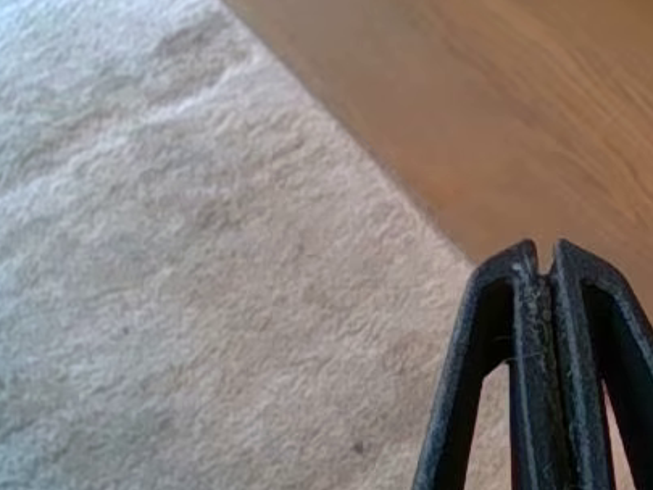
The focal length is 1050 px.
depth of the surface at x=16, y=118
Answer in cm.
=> Approx. 109.1cm.
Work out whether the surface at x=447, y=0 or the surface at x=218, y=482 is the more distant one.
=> The surface at x=447, y=0.
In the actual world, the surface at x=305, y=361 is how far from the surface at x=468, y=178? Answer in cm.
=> Approx. 25.5cm.
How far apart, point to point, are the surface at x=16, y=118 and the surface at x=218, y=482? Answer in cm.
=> Approx. 45.2cm.
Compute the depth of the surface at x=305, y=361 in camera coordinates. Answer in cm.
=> Approx. 90.2cm.
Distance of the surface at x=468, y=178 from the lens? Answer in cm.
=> Approx. 102.1cm.
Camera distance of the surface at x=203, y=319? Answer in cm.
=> Approx. 93.4cm.
